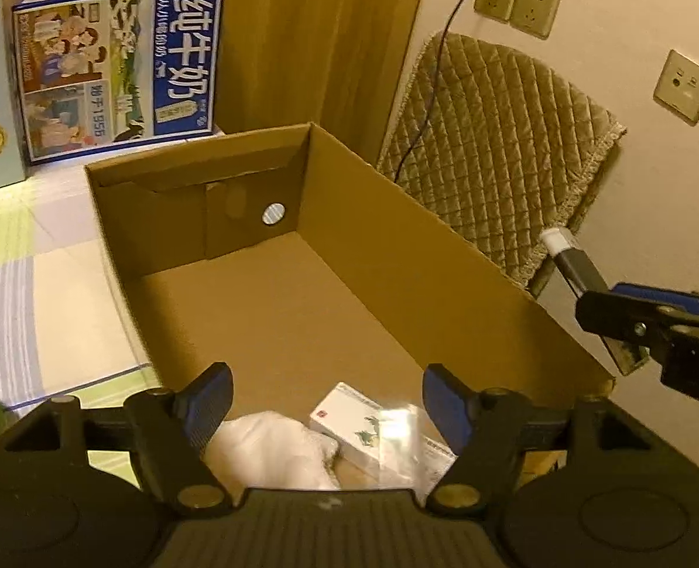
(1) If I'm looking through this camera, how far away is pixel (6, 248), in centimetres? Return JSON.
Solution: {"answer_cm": 35.4}
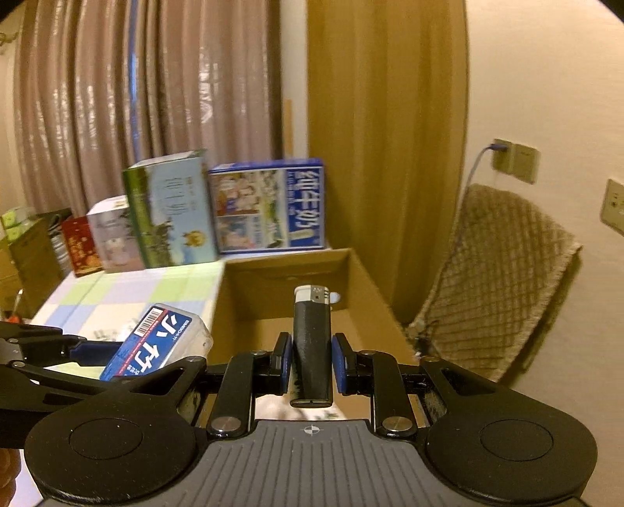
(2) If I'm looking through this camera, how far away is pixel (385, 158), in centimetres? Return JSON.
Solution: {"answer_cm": 75.8}
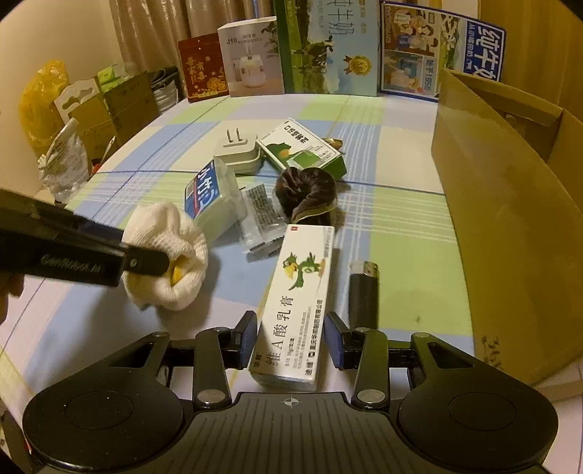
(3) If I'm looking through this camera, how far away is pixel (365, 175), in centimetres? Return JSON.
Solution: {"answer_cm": 30.3}
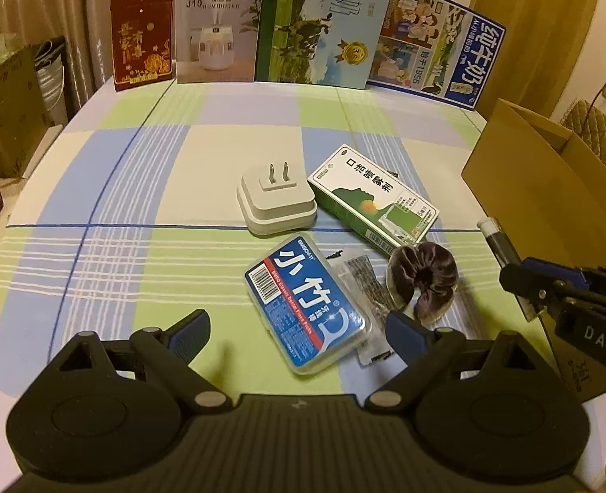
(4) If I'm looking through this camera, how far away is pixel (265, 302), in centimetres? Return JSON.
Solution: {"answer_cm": 18.7}
